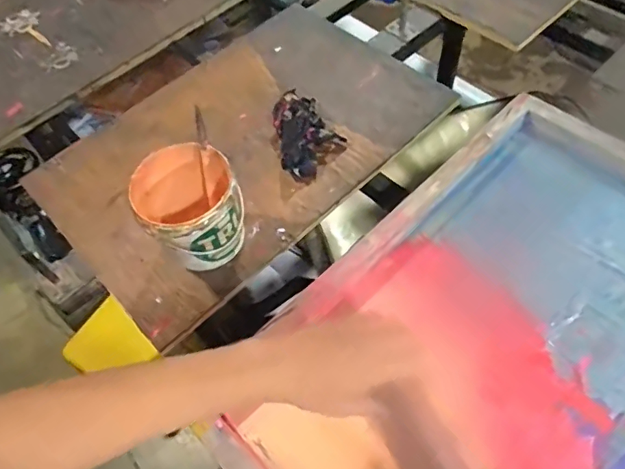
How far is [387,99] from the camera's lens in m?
0.870

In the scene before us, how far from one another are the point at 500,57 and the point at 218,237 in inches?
81.28

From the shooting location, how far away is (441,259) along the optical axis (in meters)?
0.661

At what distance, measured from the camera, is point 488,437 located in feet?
1.758

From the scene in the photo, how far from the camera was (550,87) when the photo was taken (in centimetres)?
214.7

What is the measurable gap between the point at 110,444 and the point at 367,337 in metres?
0.216

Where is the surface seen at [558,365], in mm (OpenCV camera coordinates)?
(282, 150, 570)

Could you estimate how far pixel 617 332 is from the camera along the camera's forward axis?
0.583 m

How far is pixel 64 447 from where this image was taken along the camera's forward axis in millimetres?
351

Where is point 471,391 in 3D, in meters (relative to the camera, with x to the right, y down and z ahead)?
(0.180, 0.177, 0.565)

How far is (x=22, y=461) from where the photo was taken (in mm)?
336

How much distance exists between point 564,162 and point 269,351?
1.734 feet

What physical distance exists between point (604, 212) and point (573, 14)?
22.86 inches

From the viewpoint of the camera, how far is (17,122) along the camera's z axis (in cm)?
87.7

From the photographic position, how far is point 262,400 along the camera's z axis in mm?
403

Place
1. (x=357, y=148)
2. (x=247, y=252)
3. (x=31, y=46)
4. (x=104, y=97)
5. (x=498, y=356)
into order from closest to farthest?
(x=498, y=356) → (x=247, y=252) → (x=357, y=148) → (x=31, y=46) → (x=104, y=97)

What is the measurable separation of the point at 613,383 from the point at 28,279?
182.8 centimetres

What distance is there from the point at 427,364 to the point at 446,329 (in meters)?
0.052

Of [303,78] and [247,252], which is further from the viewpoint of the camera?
[303,78]

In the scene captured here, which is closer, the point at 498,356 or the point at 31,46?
the point at 498,356

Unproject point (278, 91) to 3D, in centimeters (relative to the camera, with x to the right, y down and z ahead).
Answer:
(-5.9, -24.7, 86.2)

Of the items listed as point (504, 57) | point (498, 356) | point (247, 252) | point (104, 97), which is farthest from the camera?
point (504, 57)

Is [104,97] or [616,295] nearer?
[616,295]
